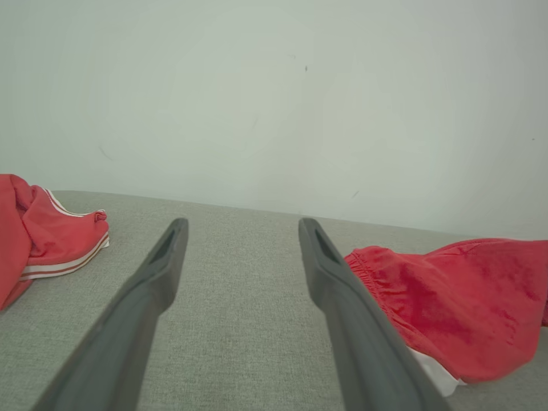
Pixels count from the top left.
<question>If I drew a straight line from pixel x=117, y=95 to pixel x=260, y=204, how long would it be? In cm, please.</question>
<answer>Approximately 35.5 cm.</answer>
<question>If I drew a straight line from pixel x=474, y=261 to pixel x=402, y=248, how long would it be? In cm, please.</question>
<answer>Approximately 12.9 cm.</answer>
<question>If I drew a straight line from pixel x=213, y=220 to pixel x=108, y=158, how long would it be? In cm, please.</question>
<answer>Approximately 31.0 cm.</answer>
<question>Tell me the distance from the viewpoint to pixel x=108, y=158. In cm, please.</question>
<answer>Roughly 52.5 cm from the viewpoint.</answer>
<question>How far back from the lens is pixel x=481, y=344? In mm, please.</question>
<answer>It's about 233 mm away.</answer>
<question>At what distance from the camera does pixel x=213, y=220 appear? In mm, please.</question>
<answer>Around 384 mm.</answer>
